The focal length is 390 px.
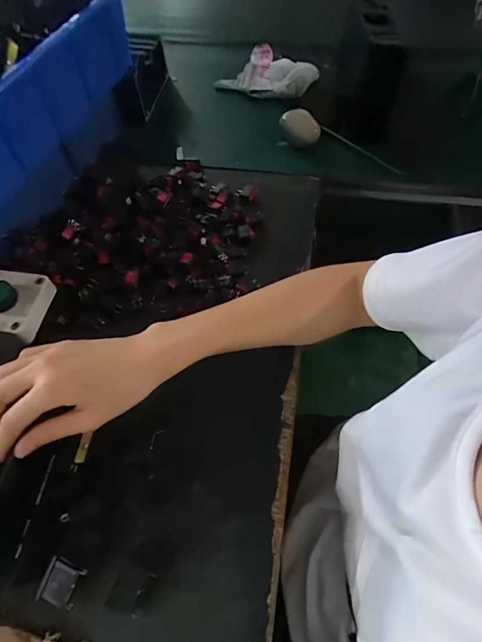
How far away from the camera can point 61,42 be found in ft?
1.130

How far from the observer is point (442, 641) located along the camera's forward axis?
172 millimetres

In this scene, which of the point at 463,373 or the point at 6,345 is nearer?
the point at 463,373

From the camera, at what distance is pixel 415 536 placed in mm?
209

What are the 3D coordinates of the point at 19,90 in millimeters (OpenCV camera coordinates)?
(-186, -194, 331)

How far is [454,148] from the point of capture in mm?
652

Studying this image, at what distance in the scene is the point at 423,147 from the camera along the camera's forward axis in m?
0.661

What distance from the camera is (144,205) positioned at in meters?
0.458

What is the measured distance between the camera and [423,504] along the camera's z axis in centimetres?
21.1

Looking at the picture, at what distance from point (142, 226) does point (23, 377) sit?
0.228 meters

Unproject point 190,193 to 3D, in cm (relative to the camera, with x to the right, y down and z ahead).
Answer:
(-5.9, -14.9, 46.1)

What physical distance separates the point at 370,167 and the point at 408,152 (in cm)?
23.7

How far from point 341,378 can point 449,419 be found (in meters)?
0.881

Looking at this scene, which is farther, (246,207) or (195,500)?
(246,207)

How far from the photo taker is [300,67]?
0.558 metres

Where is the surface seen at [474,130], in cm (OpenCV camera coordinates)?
(35.6, -29.0, 60.0)

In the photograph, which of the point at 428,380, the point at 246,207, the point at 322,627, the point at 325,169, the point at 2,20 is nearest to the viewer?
the point at 428,380

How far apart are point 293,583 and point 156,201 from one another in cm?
43.8

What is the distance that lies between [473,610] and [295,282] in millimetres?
264

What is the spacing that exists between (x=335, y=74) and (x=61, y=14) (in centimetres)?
40.1

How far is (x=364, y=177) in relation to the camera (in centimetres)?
50.8

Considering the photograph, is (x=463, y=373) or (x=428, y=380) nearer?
(x=463, y=373)

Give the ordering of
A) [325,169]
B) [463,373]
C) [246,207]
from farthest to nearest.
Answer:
[325,169] → [246,207] → [463,373]
